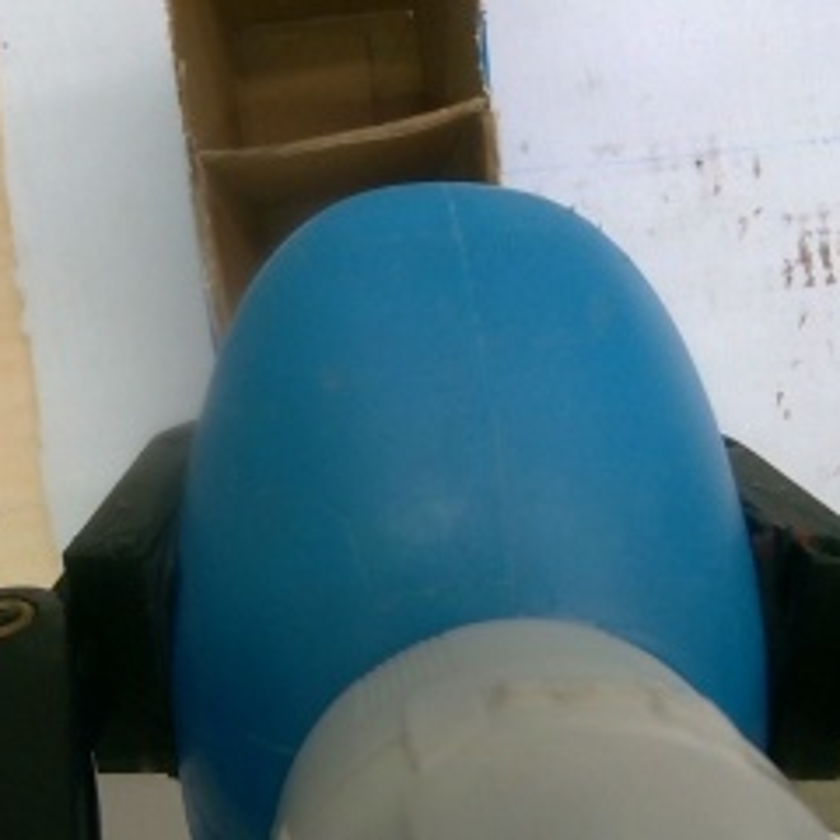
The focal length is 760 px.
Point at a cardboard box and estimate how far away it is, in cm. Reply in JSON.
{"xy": [330, 85], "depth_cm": 39.5}
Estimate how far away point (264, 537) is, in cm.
7.3
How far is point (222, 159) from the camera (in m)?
0.25
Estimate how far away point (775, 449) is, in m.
0.42
